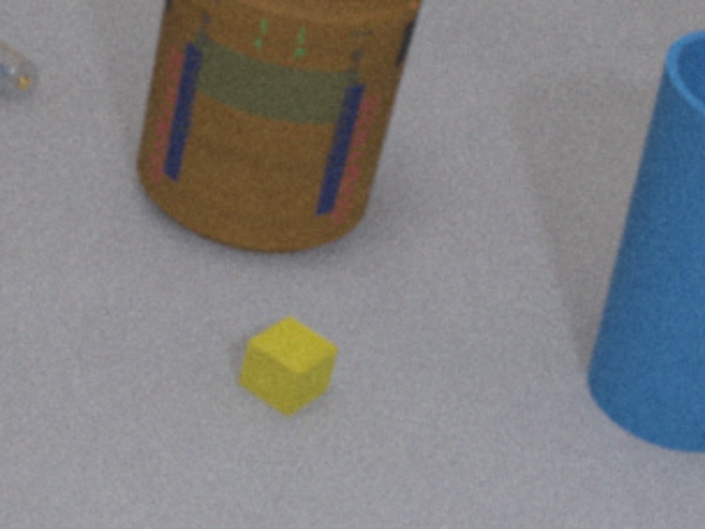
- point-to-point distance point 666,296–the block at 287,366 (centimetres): 10
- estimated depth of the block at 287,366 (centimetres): 47
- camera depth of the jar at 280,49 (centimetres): 49
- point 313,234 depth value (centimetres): 53
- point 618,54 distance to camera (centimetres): 70
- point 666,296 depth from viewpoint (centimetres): 48
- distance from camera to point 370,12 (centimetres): 49
